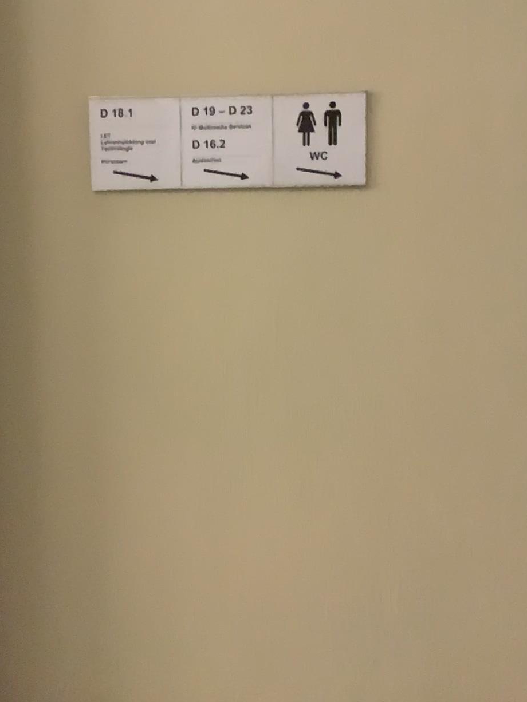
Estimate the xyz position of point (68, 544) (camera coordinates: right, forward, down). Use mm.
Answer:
(-472, 2224, 468)

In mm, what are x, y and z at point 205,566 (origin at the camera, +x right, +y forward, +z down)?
(-139, 2227, 514)

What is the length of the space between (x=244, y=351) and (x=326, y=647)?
2.43 ft

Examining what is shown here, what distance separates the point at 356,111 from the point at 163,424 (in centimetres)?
86

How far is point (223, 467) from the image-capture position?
2.19m

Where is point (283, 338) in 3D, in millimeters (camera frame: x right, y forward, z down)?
(46, 2138, -29)

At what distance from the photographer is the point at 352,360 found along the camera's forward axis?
7.03ft

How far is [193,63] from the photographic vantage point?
2039 mm

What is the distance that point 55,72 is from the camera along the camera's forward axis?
204 cm

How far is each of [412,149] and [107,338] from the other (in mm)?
831

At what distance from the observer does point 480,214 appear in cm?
209

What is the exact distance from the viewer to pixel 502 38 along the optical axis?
79.4 inches

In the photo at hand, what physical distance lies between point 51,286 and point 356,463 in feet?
2.72

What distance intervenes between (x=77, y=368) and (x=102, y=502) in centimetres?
33

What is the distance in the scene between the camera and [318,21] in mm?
2018

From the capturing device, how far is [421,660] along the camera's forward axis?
2.26 meters

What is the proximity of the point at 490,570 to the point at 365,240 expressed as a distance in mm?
830

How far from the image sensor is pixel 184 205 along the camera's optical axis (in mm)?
2088
